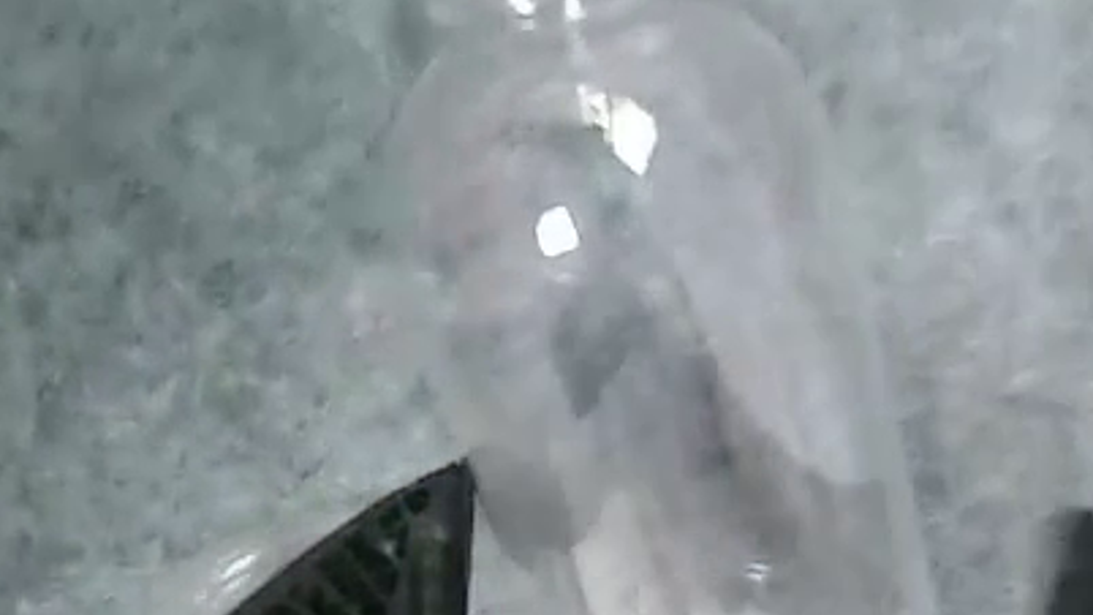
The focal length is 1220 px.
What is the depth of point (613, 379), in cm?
14.1
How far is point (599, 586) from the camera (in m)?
0.140
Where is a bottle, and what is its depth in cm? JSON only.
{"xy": [656, 368], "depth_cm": 14.1}
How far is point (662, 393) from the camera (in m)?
0.139
